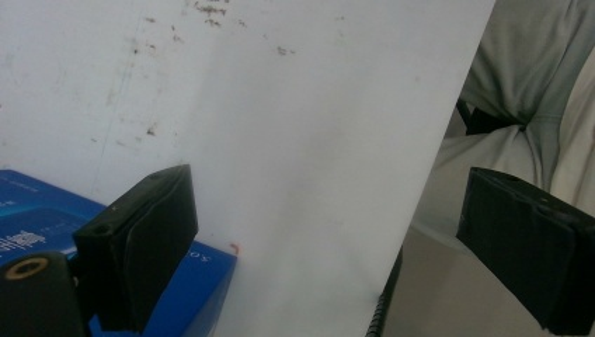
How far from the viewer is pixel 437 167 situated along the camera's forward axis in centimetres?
41.3

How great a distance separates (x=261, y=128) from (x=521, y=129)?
0.399m

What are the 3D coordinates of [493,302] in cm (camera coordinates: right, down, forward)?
(59.9, 41.0, 92.7)

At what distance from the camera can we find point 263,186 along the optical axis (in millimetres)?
286

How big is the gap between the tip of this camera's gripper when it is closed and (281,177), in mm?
173

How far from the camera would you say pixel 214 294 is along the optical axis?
232 millimetres

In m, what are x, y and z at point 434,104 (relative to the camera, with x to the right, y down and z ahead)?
(0.122, -0.057, 0.272)

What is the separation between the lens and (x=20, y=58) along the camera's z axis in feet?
0.952

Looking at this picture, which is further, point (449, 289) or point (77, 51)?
point (449, 289)

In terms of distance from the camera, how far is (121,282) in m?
0.062

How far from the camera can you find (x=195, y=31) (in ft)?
0.914

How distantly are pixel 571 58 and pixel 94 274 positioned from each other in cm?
51.0

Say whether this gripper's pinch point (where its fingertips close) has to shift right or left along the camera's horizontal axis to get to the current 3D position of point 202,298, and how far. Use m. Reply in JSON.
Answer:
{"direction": "left", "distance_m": 0.078}

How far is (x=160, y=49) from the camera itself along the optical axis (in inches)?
11.09

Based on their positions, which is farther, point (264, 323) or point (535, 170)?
point (535, 170)

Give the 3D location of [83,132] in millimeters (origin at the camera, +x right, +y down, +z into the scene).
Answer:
(-207, -35, 292)

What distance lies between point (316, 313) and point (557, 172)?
336 mm

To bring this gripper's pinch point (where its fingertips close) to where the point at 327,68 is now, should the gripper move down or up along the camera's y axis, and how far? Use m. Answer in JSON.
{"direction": "up", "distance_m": 0.098}

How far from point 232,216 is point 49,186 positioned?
179mm

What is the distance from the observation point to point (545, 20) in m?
0.368

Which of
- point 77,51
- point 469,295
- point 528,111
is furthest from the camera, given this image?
point 469,295

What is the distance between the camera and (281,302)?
0.293 m

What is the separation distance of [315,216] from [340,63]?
141mm

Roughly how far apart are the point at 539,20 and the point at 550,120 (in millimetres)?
125

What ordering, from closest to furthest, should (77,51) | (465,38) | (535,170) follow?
(465,38)
(77,51)
(535,170)

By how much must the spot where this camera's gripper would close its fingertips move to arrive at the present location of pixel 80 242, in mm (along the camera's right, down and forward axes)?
(-52, 7, -54)

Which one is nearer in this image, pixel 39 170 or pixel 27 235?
pixel 27 235
